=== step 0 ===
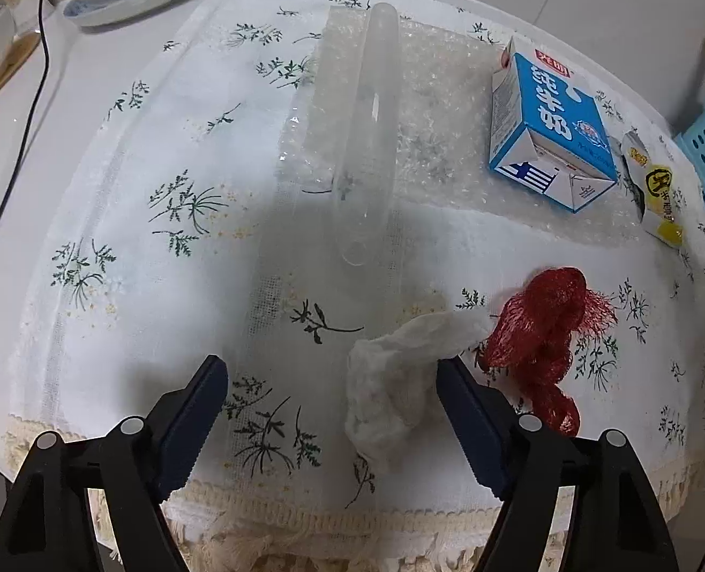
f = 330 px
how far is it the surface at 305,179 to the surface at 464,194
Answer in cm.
8.2 cm
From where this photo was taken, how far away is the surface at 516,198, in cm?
16.4 cm
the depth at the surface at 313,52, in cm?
17.9 cm
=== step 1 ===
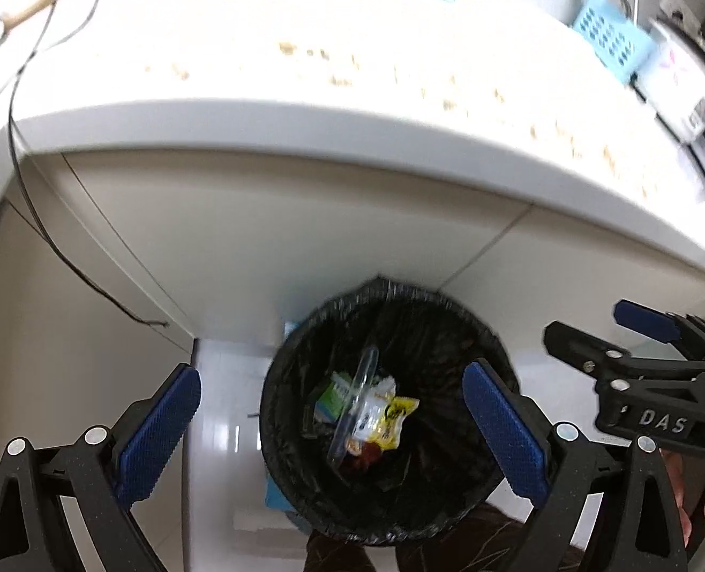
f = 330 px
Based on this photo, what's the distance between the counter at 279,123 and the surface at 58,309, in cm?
28.9 cm
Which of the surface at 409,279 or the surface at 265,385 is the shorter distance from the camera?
the surface at 265,385
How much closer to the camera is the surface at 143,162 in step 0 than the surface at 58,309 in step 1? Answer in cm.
9.4 cm
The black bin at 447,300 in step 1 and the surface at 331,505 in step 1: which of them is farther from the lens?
the black bin at 447,300 in step 1
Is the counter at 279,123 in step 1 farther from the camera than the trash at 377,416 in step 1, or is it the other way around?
the trash
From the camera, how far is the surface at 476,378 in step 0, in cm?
13.2 cm
